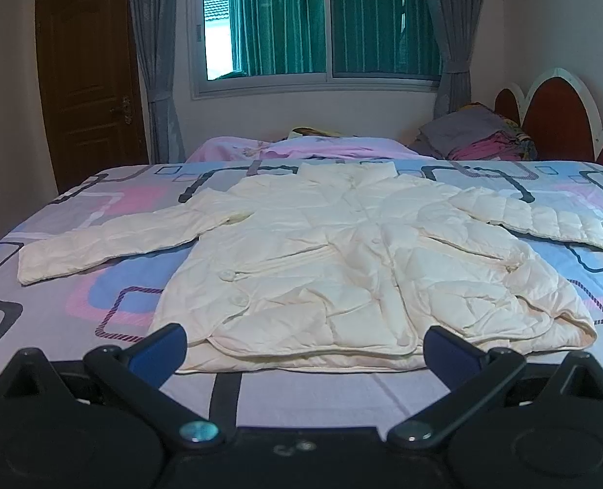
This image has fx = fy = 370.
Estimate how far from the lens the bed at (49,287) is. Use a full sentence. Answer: The camera's distance to the bed at (49,287) comes out to 44.2 cm.
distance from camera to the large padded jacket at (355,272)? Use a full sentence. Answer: The large padded jacket at (355,272) is at a depth of 43.4 cm.
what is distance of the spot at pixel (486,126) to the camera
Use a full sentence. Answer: The estimated depth of the spot at pixel (486,126) from the camera is 165.5 cm.
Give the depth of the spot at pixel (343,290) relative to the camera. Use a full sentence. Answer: Along the camera's viewing axis, the spot at pixel (343,290) is 38.5 cm out.
